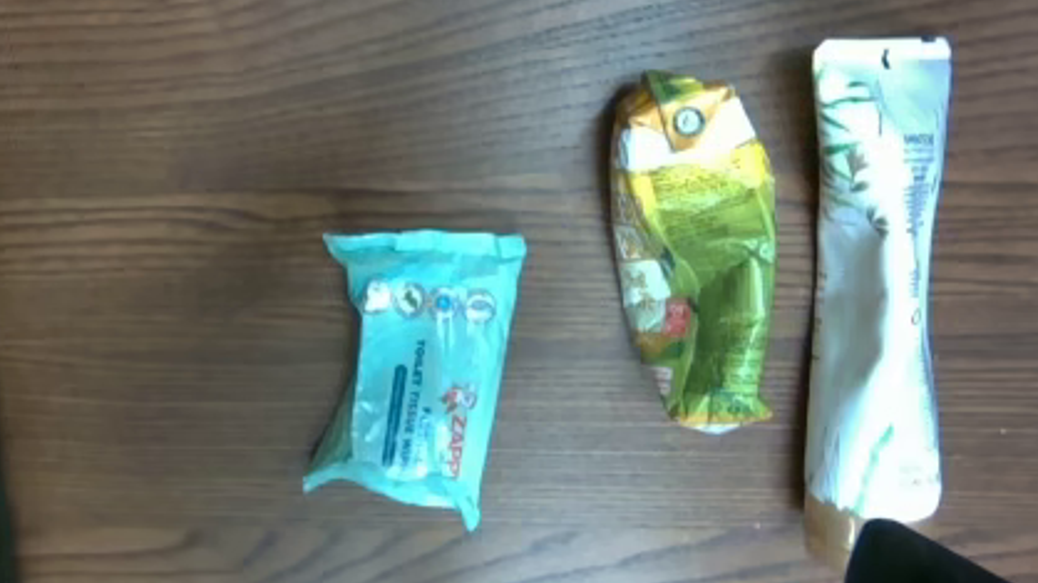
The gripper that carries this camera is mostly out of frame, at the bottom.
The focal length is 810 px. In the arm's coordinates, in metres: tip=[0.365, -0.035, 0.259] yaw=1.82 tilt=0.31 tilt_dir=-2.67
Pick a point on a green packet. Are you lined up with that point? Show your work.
Green packet: pixel (691, 169)
Spot straight below the gripper: (444, 271)
Error right in the picture ≈ 0.090 m
Error up in the picture ≈ 0.044 m
Picture right, in the arm's axes = (cos(yaw), sin(yaw)) = (cos(1.82), sin(1.82)) = (-0.247, 0.969)
Picture up, in the arm's axes = (-sin(yaw), cos(yaw)) = (-0.969, -0.247)
Move = error right × picture right + error up × picture up = 0.090 × (-0.247, 0.969) + 0.044 × (-0.969, -0.247) = (-0.065, 0.076) m
New position = tip + move = (0.365, -0.035) + (-0.065, 0.076) = (0.300, 0.041) m
Length of the move = √((-0.065)² + 0.076²) = 0.100 m
Lined up (within 0.02 m)? 0.100 ≥ 0.02, so no
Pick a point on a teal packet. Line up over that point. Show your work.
Teal packet: pixel (433, 279)
Spot straight below the gripper: (444, 271)
Error right in the picture ≈ -0.005 m
Error up in the picture ≈ -0.003 m
Picture right, in the arm's axes = (cos(yaw), sin(yaw)) = (cos(1.82), sin(1.82)) = (-0.247, 0.969)
Picture up, in the arm's axes = (-sin(yaw), cos(yaw)) = (-0.969, -0.247)
Move = error right × picture right + error up × picture up = -0.005 × (-0.247, 0.969) + (-0.003) × (-0.969, -0.247) = (0.004, -0.004) m
New position = tip + move = (0.365, -0.035) + (0.004, -0.004) = (0.369, -0.039) m
Length of the move = √(0.004² + (-0.004)²) = 0.006 m
Lined up to begin with (within 0.02 m)? 0.006 < 0.02, so yes
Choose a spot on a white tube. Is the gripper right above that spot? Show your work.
White tube: pixel (875, 475)
Spot straight below the gripper: (444, 271)
Error right in the picture ≈ 0.169 m
Error up in the picture ≈ -0.072 m
Picture right, in the arm's axes = (cos(yaw), sin(yaw)) = (cos(1.82), sin(1.82)) = (-0.247, 0.969)
Picture up, in the arm's axes = (-sin(yaw), cos(yaw)) = (-0.969, -0.247)
Move = error right × picture right + error up × picture up = 0.169 × (-0.247, 0.969) + (-0.072) × (-0.969, -0.247) = (0.028, 0.182) m
New position = tip + move = (0.365, -0.035) + (0.028, 0.182) = (0.393, 0.147) m
Length of the move = √(0.028² + 0.182²) = 0.184 m
Lined up (within 0.02 m)? 0.184 ≥ 0.02, so no
